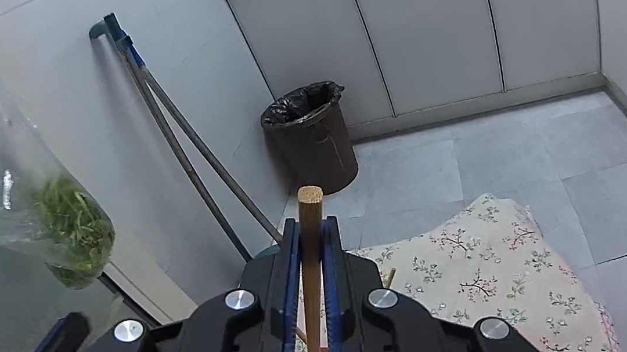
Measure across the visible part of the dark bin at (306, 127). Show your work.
Actual span ≈ 22.7 cm
Opposite edges: (276, 146), (347, 133)
Apparent span = √((347 - 276)² + (146 - 133)²) = 72 px
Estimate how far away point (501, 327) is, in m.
0.061
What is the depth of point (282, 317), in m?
0.072
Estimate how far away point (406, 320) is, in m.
0.066
